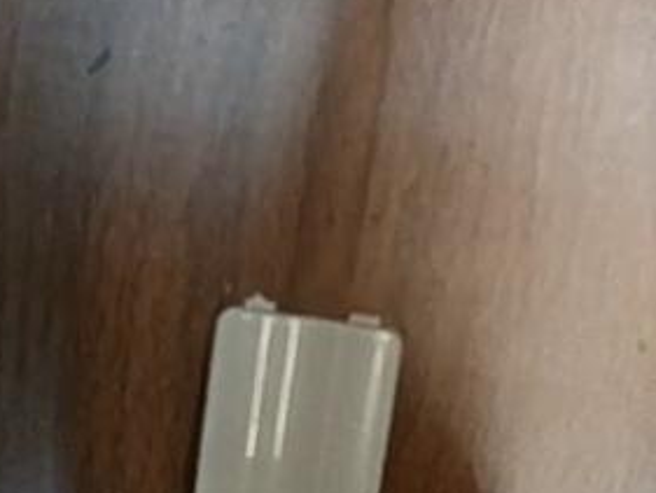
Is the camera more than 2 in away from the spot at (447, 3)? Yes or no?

Yes

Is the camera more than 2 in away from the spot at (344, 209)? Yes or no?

Yes

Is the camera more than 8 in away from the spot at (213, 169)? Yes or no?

No

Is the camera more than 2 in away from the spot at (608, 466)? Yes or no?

Yes

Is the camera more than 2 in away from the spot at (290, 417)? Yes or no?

Yes

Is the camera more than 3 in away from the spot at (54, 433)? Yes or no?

Yes

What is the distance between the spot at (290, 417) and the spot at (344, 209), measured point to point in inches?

1.1 in

